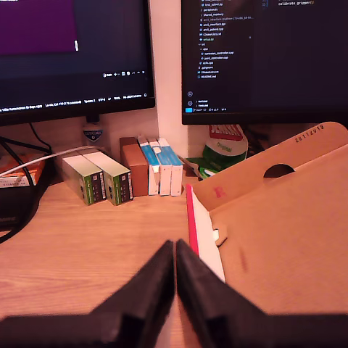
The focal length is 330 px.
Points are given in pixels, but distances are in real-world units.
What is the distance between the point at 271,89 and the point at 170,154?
0.597 ft

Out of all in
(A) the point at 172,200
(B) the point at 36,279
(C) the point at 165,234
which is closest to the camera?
(B) the point at 36,279

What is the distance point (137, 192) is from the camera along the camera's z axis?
0.52m

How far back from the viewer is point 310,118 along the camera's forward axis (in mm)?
481

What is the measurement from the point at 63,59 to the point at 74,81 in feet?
0.11

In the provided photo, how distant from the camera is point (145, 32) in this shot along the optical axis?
51.1cm

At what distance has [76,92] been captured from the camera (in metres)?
0.49

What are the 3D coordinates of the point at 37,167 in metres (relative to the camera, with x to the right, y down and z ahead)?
(-0.226, -0.010, 0.540)

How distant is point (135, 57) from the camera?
514 mm

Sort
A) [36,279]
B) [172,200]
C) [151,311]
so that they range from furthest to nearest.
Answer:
[172,200] → [36,279] → [151,311]

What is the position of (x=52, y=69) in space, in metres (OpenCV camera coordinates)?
(-0.171, -0.147, 0.462)

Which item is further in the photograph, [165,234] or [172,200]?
[172,200]

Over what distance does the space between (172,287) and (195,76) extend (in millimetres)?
405

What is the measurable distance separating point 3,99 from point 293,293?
42.1 cm

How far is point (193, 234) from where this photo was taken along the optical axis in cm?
32.6

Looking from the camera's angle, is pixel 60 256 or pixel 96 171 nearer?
pixel 60 256

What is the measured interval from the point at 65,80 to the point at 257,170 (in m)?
0.30

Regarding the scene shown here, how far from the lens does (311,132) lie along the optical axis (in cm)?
42.5

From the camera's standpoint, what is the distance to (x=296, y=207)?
350mm

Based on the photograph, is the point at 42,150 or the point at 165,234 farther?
the point at 42,150

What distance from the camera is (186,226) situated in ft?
1.43

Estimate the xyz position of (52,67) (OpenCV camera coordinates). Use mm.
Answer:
(-170, -150, 461)

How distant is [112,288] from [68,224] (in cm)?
15.0
